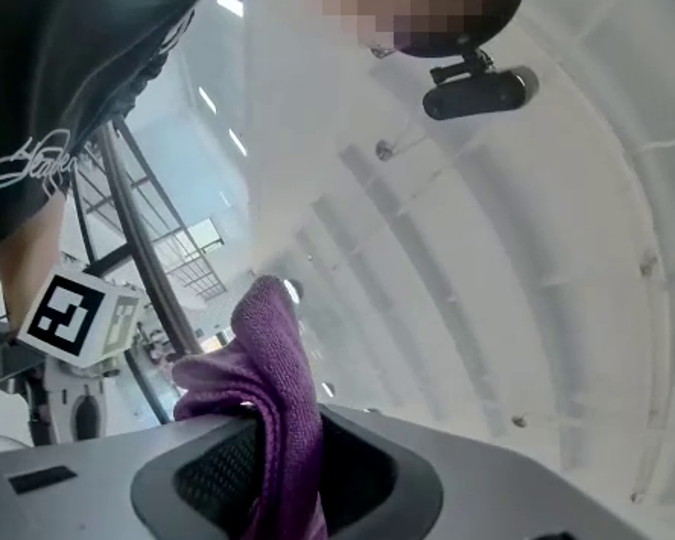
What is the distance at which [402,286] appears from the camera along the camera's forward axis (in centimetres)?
413.8

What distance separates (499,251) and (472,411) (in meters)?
3.168

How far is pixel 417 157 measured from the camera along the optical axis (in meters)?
2.738

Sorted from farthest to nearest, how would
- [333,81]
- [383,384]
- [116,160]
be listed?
[383,384] → [333,81] → [116,160]

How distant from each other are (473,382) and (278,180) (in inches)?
191.57

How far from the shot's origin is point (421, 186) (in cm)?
289.8

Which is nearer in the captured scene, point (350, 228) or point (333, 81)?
point (333, 81)

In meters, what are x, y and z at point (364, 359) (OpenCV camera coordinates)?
(0.782, 2.433, 6.026)

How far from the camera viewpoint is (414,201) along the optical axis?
10.603ft

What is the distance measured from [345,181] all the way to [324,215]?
3.724ft

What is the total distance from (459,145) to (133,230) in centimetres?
271.4

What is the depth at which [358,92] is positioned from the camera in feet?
8.701

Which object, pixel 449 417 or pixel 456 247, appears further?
pixel 449 417

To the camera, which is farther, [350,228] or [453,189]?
[350,228]

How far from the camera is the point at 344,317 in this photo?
5.973 m

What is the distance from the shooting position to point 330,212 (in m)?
4.833

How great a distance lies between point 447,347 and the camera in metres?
3.749

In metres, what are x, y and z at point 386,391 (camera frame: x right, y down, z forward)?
(1.431, 3.237, 5.726)

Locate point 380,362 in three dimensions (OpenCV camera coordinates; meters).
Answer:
(1.139, 2.291, 5.493)

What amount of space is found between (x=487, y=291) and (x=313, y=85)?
3.325 meters

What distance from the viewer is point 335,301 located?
19.724 feet

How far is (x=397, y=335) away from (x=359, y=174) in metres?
3.215

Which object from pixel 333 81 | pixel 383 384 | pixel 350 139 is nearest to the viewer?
pixel 333 81
